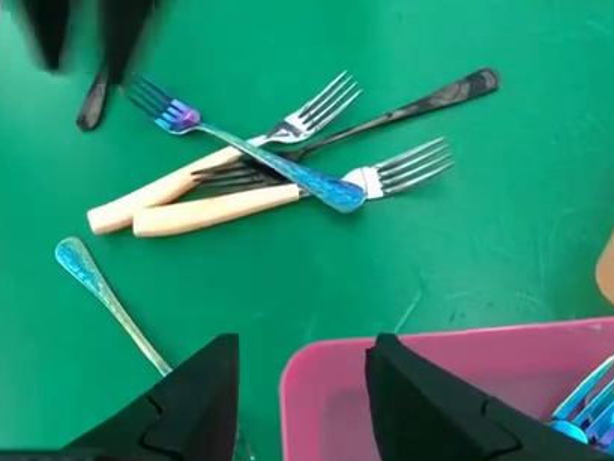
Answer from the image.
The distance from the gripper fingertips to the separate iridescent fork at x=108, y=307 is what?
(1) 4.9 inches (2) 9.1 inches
(2)
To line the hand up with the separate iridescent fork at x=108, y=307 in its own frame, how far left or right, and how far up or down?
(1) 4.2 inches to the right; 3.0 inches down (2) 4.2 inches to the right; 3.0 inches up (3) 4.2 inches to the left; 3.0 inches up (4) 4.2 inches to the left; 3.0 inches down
(4)
